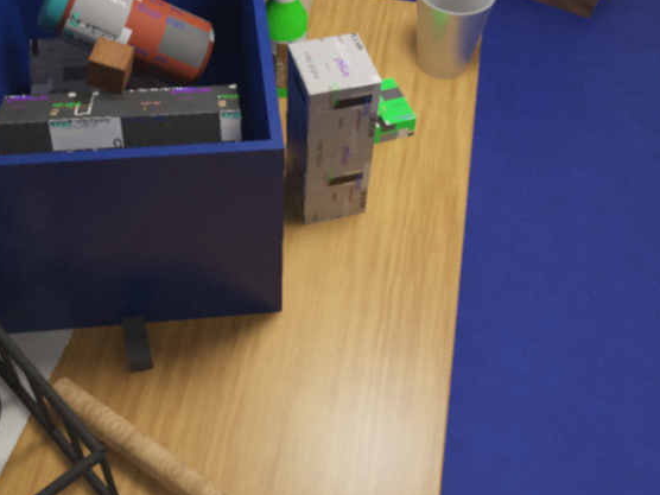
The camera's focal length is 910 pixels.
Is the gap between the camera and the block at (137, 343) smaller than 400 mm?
Nope.
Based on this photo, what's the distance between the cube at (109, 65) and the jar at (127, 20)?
84 mm.
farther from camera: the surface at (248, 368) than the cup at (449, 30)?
Nope.
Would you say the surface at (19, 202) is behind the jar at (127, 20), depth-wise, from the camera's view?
Nope.
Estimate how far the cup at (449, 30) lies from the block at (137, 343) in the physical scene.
481 mm.
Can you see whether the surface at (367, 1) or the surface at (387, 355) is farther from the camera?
The surface at (367, 1).
